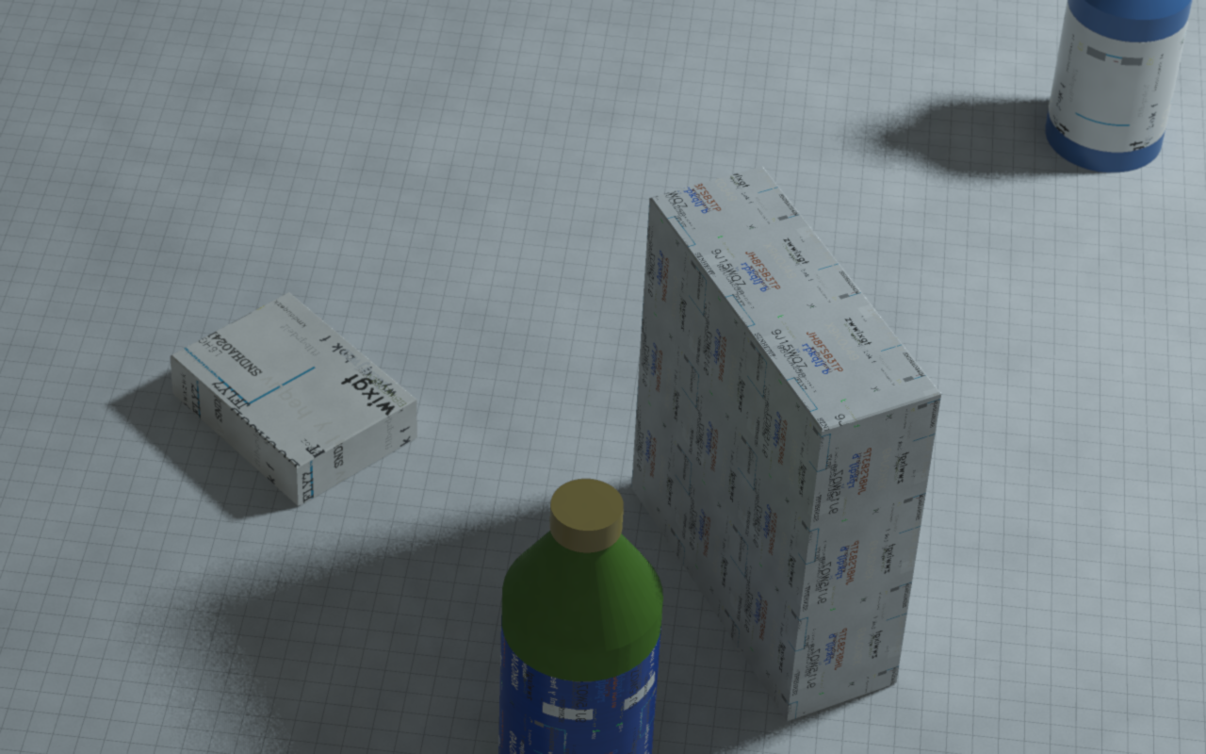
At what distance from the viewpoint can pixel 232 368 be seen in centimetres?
153.9

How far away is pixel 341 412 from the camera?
1.519 m

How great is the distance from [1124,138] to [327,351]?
46.6cm

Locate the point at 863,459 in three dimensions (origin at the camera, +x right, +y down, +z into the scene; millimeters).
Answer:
(111, 35, 1318)

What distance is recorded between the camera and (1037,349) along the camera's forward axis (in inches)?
63.47

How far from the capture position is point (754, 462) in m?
1.371

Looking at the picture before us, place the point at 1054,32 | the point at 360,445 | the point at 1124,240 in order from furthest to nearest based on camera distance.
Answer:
the point at 1054,32, the point at 1124,240, the point at 360,445

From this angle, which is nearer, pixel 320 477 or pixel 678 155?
pixel 320 477

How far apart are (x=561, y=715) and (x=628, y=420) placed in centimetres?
27.9

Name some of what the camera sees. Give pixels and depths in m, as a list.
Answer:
- bottle [579,633]: 1.282 m

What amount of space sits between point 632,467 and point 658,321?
11.1 cm

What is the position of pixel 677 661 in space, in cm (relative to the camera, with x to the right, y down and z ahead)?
(3.5, 13.3, 144.7)

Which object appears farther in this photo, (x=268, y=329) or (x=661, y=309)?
(x=268, y=329)

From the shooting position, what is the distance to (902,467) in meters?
1.334

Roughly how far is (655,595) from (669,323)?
16.5cm

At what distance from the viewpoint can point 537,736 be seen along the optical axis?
1328mm

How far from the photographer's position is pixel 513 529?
4.936 ft

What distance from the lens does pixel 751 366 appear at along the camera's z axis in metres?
1.344
